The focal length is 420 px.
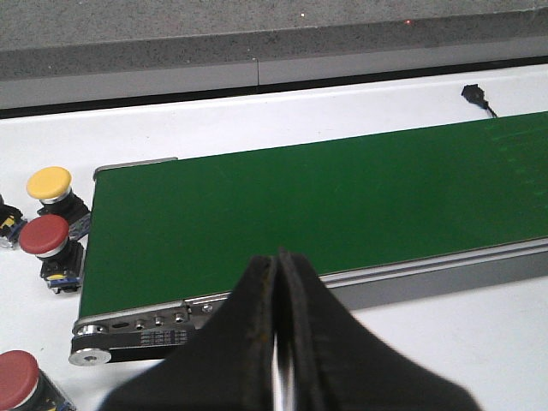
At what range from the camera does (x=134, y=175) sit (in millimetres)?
395

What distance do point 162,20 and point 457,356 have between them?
0.496 m

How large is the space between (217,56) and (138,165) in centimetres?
21.0

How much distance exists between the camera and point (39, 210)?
0.404m

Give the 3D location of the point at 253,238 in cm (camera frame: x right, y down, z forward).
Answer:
(-1.8, 4.3, 35.0)

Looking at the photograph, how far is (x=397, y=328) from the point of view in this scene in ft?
1.214

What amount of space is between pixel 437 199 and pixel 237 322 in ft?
1.095

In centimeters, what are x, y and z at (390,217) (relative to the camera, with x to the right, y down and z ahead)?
(10.0, 2.6, 36.3)

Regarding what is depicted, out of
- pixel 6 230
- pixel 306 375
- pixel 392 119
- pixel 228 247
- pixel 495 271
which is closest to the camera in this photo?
pixel 306 375

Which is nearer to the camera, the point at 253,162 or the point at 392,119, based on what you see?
the point at 253,162

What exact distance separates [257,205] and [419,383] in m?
0.314

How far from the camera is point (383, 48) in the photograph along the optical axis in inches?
22.38

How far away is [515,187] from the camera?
1.259 feet

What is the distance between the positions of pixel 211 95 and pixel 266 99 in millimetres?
79

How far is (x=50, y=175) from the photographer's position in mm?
389

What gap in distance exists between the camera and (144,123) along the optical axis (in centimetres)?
55.1

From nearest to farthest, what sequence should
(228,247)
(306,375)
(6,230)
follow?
(306,375), (228,247), (6,230)

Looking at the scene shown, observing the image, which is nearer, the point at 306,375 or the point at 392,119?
the point at 306,375

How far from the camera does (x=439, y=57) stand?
1.971 feet

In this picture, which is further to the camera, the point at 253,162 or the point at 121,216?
the point at 253,162

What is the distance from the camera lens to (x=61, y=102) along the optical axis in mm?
567

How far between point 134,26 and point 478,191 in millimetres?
437

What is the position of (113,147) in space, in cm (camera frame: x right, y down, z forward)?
(-19.9, -4.8, 52.0)
